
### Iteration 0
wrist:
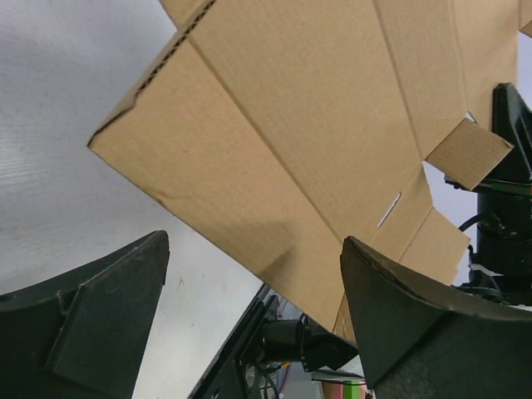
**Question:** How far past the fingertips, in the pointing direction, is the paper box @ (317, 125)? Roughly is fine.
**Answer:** 0.04 metres

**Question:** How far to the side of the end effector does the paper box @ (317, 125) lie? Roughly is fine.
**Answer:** right by 0.03 metres


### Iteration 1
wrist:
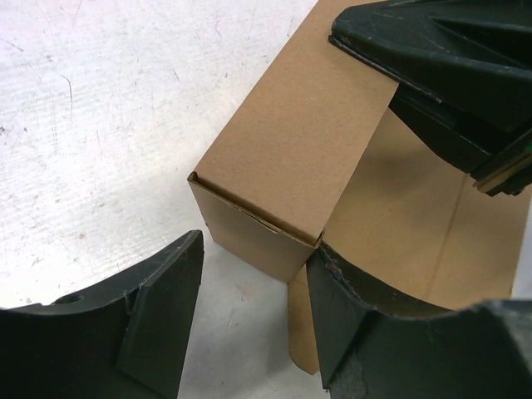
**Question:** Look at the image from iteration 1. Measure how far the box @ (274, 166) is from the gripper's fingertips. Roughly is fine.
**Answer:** 0.05 metres


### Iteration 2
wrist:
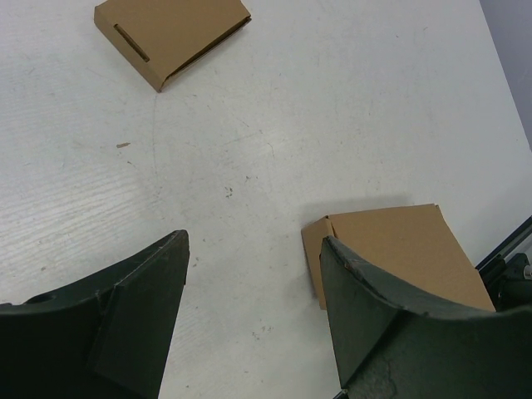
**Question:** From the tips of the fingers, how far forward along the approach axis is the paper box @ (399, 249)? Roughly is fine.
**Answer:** 0.11 metres

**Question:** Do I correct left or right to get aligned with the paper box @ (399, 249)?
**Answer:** right

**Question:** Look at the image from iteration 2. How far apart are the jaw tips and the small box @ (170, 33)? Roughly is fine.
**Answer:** 0.25 metres

